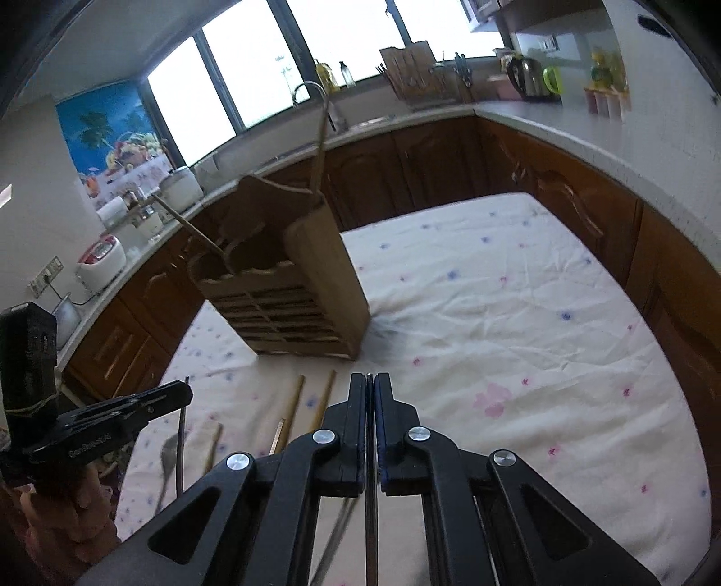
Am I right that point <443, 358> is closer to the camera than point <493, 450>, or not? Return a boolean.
false
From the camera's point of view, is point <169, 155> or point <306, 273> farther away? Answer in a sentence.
It's point <169, 155>.
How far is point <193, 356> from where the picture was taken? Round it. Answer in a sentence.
That's 37cm.
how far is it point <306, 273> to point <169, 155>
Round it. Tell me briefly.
About 249cm apart.
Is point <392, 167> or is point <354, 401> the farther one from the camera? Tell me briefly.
Looks like point <392, 167>.
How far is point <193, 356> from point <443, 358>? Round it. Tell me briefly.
About 36cm apart.
